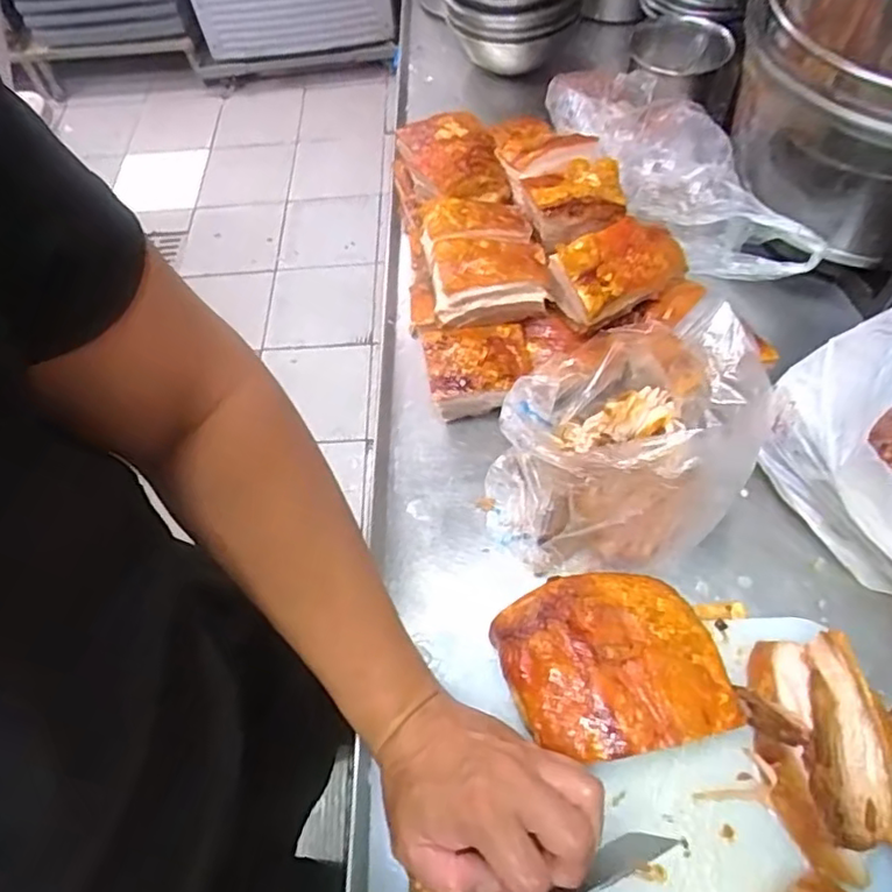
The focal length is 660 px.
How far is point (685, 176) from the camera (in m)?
0.663
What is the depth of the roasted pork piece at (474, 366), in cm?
60.4
